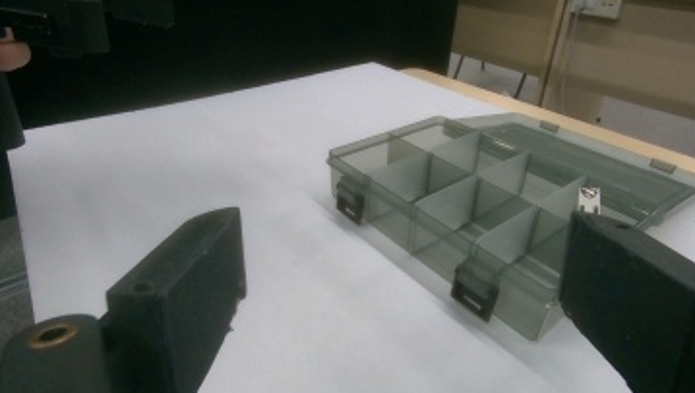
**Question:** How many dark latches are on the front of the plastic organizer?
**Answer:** There are two dark latches on the front of the organizer.

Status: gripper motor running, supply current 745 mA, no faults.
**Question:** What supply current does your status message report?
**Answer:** The reported supply current is 745 mA.

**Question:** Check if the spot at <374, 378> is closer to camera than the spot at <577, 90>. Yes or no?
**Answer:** yes

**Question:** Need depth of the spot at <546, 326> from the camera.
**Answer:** 0.219 m

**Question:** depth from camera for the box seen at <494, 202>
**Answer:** 0.289 m

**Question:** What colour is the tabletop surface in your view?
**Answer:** White

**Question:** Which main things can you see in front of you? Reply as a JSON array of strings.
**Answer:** ["compartment box", "table", "gripper fingers", "power outlet"]

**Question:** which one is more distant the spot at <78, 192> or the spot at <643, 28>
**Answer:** the spot at <643, 28>

